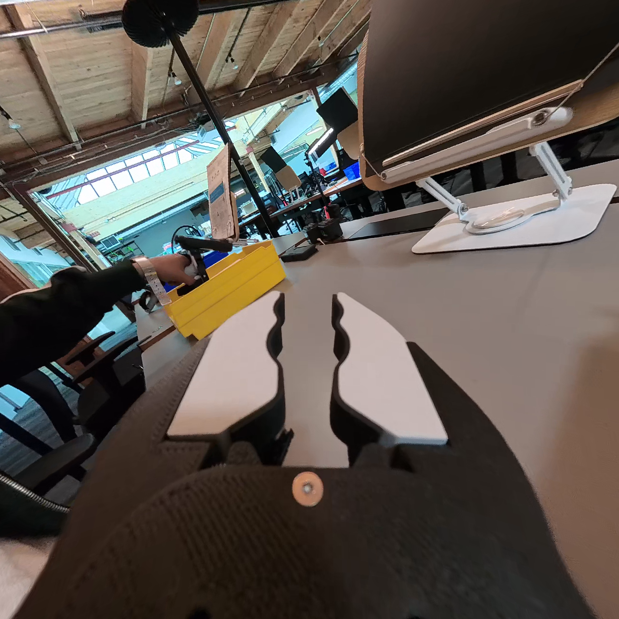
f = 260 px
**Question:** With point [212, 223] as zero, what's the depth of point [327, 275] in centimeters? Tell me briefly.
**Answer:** Close to -89.7 centimetres.

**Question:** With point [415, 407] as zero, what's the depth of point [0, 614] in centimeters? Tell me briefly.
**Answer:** Close to 13.6 centimetres.

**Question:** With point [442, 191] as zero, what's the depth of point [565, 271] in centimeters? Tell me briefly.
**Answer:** Close to -16.8 centimetres.

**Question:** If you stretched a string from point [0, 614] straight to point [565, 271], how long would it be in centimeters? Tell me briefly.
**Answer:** Roughly 58.3 centimetres in a straight line.

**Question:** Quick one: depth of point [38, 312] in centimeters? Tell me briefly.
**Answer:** That's 43.9 centimetres.

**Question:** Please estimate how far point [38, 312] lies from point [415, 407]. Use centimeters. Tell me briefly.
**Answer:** ~61.0 centimetres

